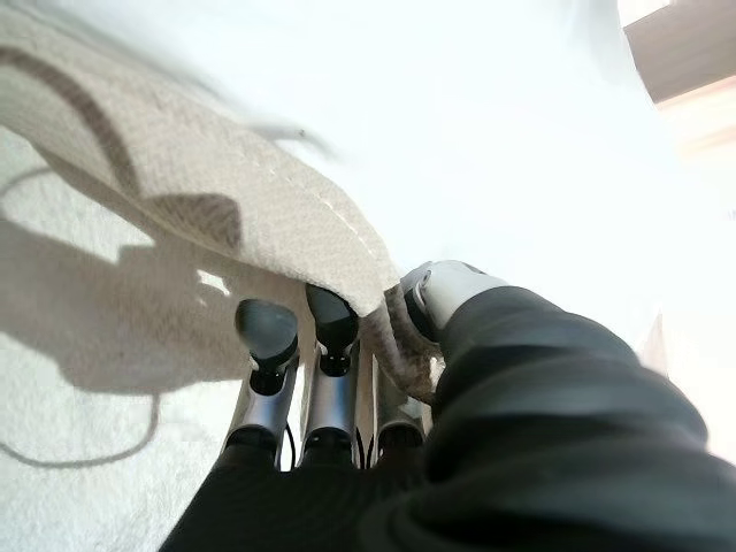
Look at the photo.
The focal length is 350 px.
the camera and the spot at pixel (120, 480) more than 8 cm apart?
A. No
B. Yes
B.

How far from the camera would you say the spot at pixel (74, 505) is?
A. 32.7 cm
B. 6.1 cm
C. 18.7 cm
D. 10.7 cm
C.

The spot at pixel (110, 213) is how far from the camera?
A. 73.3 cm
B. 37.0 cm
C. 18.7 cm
C.

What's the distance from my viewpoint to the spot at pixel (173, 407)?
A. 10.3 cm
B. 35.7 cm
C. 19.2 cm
C.

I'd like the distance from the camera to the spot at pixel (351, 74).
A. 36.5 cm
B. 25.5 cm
B.

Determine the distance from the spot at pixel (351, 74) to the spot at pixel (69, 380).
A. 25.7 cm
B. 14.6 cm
A.

